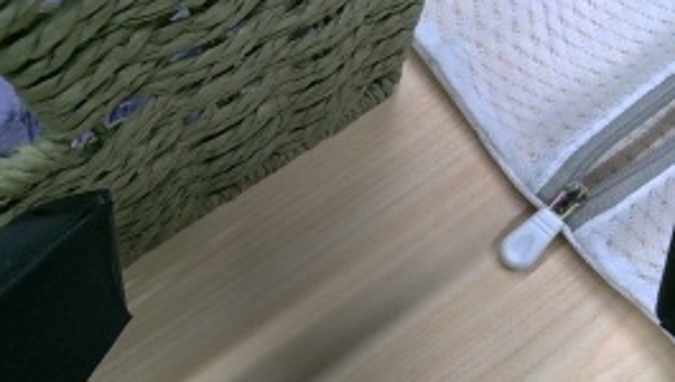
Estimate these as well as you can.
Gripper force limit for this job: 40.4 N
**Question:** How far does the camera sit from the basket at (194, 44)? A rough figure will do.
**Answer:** 10 cm.

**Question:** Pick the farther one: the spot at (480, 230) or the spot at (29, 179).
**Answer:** The spot at (480, 230).

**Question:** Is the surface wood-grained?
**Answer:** Yes, light wood grain.

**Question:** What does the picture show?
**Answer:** A woven olive-green basket and a white mesh item with a zipper sit on a light wood-grain surface.

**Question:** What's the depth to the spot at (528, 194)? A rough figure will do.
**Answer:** 17 cm.

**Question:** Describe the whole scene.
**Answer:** A green woven basket with something purple inside fills the upper left of a light wood-grain surface. At the right is a white textured fabric item with a partly open grey zipper and a pale pull tab. Dark gripper parts show at the left and right edges.

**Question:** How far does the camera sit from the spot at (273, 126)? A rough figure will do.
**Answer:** 14 cm.

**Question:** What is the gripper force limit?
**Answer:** 40.4 N

